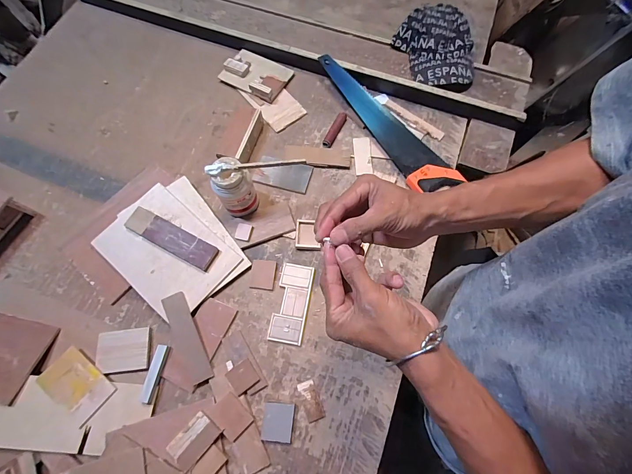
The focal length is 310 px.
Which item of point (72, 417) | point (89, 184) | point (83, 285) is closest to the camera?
point (72, 417)

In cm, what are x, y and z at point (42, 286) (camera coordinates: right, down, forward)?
(-58.6, 10.6, 66.5)

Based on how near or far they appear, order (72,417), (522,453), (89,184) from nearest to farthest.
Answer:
(522,453) < (72,417) < (89,184)

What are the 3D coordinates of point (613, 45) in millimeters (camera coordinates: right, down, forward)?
(991, -638, 1036)

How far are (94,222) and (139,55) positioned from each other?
53.7cm

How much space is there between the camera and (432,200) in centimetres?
33.0

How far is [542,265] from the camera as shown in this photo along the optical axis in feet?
0.95

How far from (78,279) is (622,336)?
2.749 ft

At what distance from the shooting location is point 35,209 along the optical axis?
73.3 centimetres

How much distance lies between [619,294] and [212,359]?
59.2cm

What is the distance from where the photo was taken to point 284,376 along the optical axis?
1.935ft

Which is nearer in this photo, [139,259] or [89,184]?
[139,259]

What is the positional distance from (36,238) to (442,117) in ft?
3.32

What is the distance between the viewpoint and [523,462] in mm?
251

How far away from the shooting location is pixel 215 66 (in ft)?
2.83

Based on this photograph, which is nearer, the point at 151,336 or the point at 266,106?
the point at 151,336

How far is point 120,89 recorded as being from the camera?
861mm

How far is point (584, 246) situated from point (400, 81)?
2.208 feet

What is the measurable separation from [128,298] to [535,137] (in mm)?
1613

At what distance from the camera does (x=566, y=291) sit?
24.1cm

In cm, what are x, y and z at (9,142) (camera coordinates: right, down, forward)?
(-79.3, -24.5, 80.3)

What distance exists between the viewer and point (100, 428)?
1.783 feet
